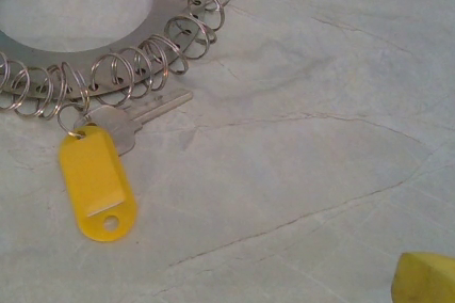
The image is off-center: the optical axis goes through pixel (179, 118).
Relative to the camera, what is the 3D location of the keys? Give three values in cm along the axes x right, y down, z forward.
[-1.8, -0.3, 18.1]

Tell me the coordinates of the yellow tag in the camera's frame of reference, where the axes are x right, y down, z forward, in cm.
[-3.0, 2.3, 15.2]

